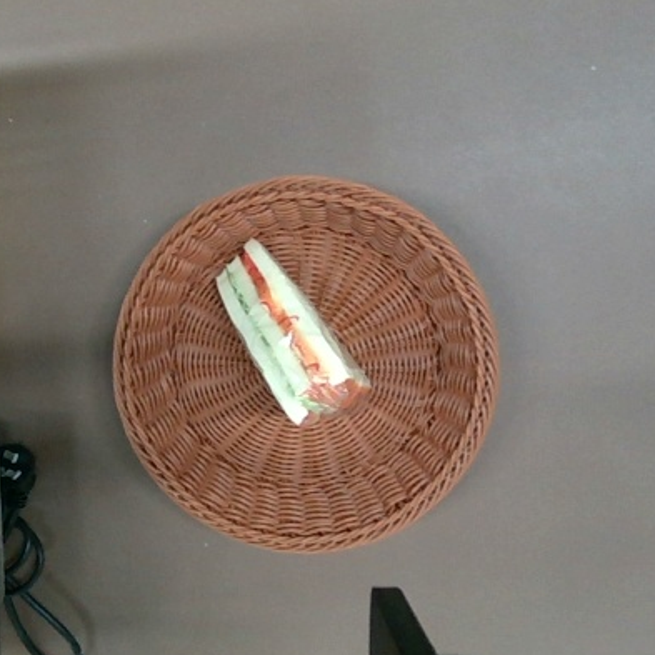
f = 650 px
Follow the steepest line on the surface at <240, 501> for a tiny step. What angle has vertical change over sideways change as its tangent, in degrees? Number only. 56
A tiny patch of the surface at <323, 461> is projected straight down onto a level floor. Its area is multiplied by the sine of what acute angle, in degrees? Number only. 86
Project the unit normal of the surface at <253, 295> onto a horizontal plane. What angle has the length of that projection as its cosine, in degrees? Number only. 40
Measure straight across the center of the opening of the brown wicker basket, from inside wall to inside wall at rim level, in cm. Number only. 27.2
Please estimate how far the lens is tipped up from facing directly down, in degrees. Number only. 9
